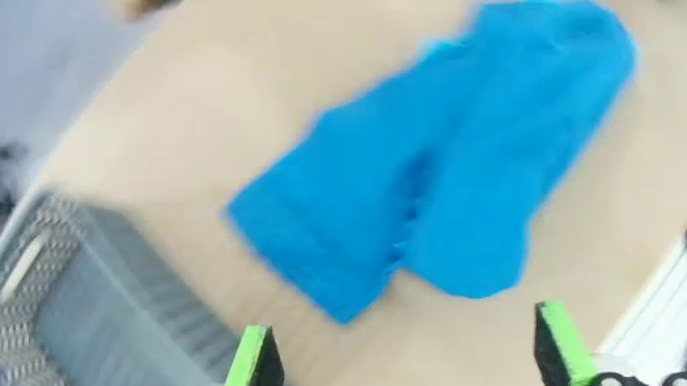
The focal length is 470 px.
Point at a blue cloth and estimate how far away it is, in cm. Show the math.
Pixel: (423, 177)
Edges: (395, 76), (522, 263)
Size in pixels = √((522 - 395)² + (263 - 76)²) = 226 px
Actual size ≈ 19.9 cm
Depth = focal length × actual size / size in pixels = 470 × 19.9 / 226 = 41.4 cm
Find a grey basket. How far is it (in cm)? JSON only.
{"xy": [106, 340], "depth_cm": 40.6}
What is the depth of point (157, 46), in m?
0.44
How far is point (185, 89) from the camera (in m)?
0.44
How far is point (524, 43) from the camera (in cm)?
39.3
